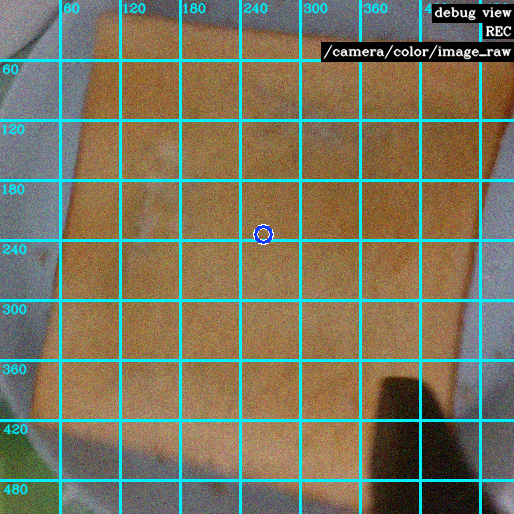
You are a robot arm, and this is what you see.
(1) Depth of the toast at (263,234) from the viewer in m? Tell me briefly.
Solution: Maybe 0.168 m.
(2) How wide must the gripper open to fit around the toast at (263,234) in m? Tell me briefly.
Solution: I'd say 0.110 m.
